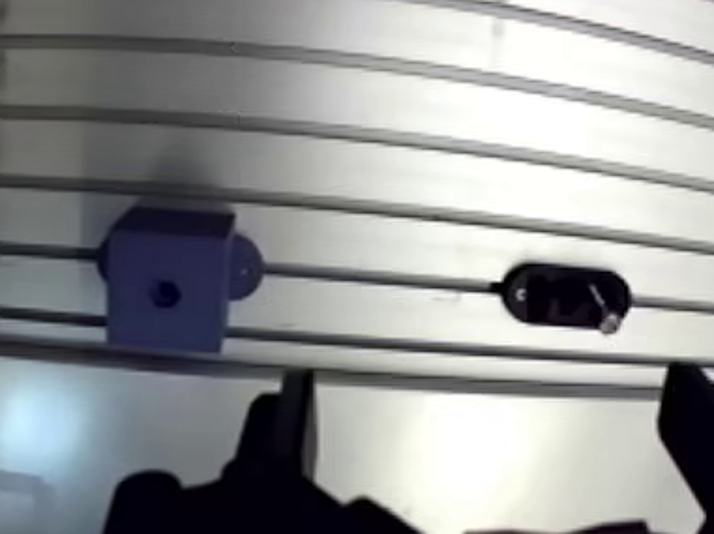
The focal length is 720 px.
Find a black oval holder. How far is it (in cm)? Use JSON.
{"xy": [521, 293], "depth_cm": 51.9}
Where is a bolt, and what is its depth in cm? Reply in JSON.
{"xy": [609, 323], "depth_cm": 51.5}
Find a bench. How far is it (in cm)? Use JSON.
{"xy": [381, 167], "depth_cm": 49.1}
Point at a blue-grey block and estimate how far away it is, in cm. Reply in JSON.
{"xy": [165, 280], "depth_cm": 43.0}
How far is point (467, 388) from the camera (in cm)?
54.6
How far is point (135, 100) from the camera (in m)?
0.458
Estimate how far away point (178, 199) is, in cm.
48.4
